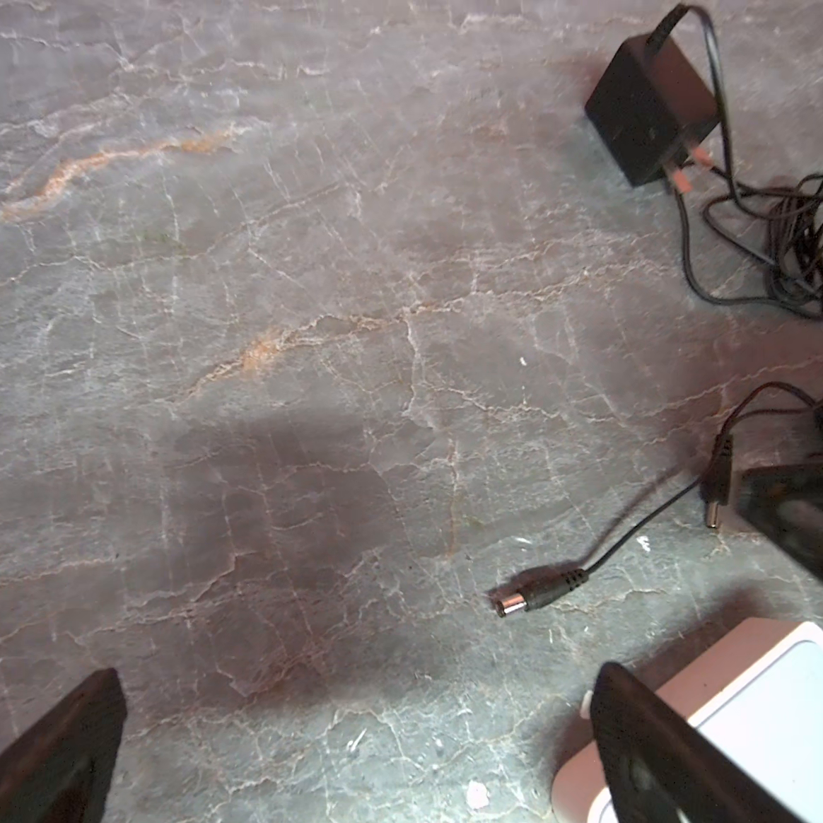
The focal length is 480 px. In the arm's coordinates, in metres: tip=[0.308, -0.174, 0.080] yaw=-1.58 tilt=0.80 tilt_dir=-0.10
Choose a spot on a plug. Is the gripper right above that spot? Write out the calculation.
Plug: pixel (652, 110)
Where the gripper would land: (331, 654)
Offset right in the picture: about 0.136 m
Offset up in the picture: about 0.206 m
Picture right, in the arm's axes = (cos(yaw), sin(yaw)) = (cos(-1.58), sin(-1.58)) = (-0.009, -1.000)
Picture up, in the arm's axes = (-sin(yaw), cos(yaw)) = (1.000, -0.009)
Move = offset right * picture right + offset up * picture up = 0.136 * (-0.009, -1.000) + 0.206 * (1.000, -0.009) = (0.205, -0.138) m
Target = tip + move = (0.308, -0.174) + (0.205, -0.138) = (0.513, -0.312) m
Distance to move = sqrt(0.205^2 + (-0.138)^2) = 0.247 m
Lined up (within 0.02 m)? 0.247 >= 0.02, so no
